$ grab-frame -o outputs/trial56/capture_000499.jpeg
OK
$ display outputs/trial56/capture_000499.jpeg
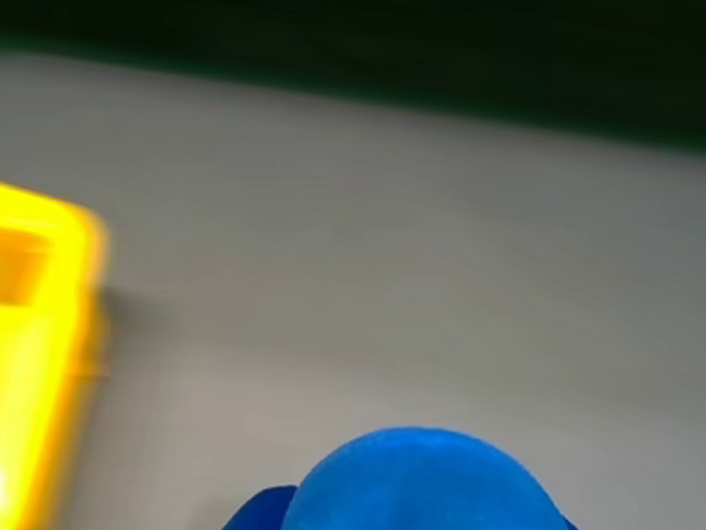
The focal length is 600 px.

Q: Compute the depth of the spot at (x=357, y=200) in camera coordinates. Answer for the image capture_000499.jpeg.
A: 9.5 in.
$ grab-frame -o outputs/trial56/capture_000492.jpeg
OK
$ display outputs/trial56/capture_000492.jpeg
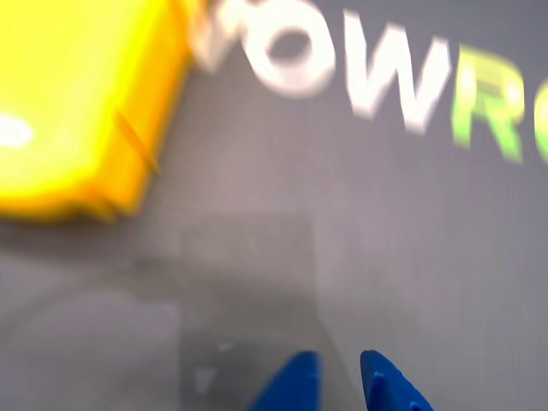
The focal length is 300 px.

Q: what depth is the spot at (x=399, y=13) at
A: 6.3 in.
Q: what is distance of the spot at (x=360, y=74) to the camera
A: 6.0 in.
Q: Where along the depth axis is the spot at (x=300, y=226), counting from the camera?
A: 5.3 in.
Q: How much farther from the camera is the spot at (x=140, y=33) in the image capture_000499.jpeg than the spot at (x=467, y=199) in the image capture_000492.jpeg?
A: 4.8 in.
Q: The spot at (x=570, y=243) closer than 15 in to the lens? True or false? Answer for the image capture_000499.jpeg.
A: True.
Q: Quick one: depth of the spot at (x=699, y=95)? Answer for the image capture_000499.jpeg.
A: 11.5 in.
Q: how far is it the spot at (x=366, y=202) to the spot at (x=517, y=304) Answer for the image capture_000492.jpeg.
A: 3.2 in.
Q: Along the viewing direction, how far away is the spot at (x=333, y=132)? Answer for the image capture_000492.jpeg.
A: 5.7 in.
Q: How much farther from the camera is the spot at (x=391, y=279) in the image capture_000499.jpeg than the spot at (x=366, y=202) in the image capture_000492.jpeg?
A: 3.5 in.
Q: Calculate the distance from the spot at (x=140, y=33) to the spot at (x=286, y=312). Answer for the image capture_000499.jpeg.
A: 5.9 in.
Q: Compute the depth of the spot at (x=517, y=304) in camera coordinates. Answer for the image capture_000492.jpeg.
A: 5.2 in.
